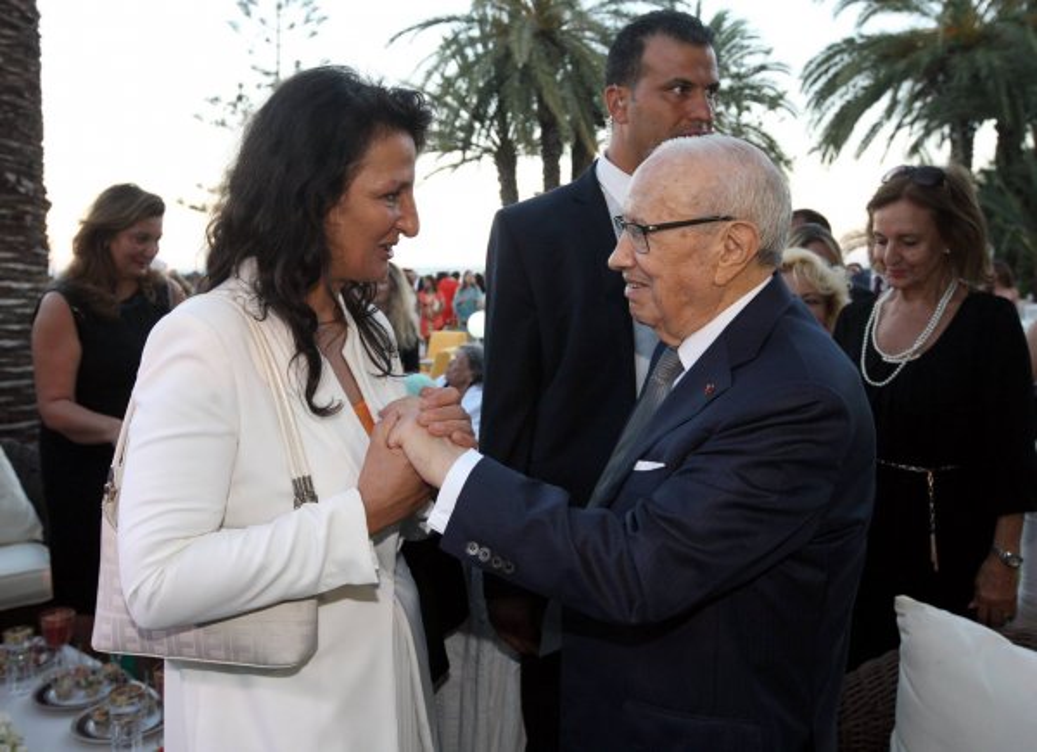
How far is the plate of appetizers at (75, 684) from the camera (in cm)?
245.7
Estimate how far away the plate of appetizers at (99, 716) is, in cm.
225.4
